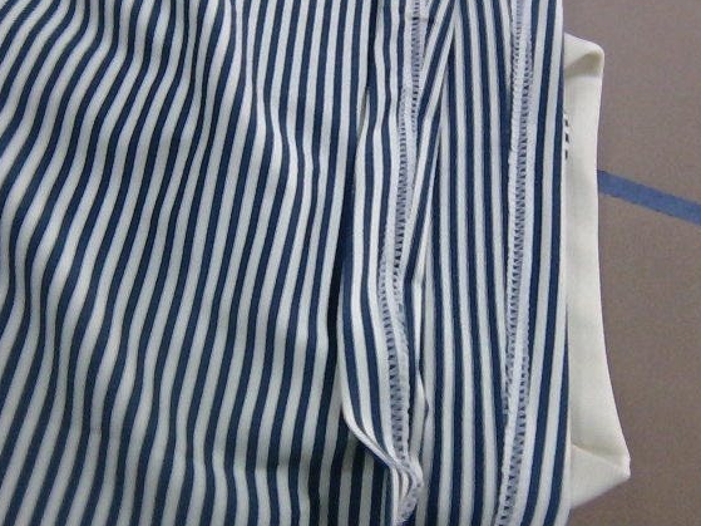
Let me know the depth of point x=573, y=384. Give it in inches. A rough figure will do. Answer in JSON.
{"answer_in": 8}
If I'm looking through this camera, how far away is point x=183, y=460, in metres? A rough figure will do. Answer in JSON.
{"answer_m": 0.16}
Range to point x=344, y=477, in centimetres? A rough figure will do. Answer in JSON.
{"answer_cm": 17}
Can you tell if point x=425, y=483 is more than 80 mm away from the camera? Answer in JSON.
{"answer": true}
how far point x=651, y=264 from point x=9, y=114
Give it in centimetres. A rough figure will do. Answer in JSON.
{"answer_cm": 23}
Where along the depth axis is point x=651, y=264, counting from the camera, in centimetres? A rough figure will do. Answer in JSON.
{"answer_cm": 23}
